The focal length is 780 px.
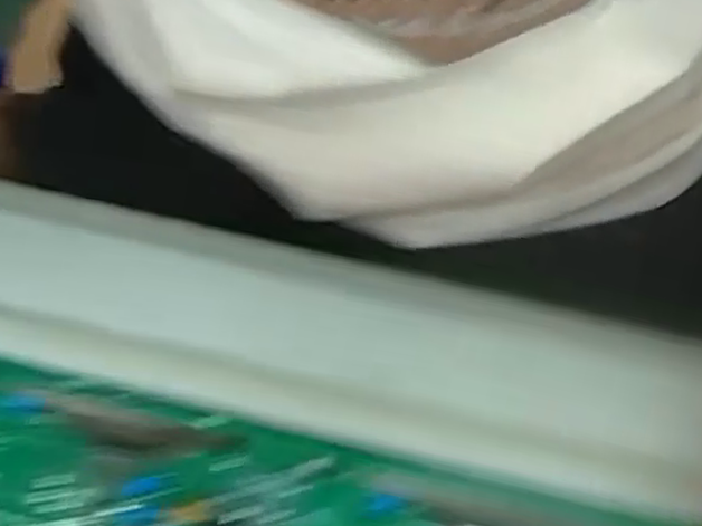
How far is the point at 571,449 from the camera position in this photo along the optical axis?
0.267 m

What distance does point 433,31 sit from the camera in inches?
9.55

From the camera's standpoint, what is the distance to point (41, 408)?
22.8cm

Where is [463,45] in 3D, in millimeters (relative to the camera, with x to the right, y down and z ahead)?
(37, -70, 251)

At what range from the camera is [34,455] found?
0.223 meters

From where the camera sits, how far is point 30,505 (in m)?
0.217

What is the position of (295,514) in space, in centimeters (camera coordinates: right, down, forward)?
(-1.4, 6.7, 20.8)

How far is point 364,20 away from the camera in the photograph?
0.244m

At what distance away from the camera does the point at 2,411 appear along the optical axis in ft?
0.751

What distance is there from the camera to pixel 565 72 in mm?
267

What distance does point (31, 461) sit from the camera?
0.222m

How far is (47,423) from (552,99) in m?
0.189

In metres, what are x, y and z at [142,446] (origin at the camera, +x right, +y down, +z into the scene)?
(-0.055, 0.050, 0.221)
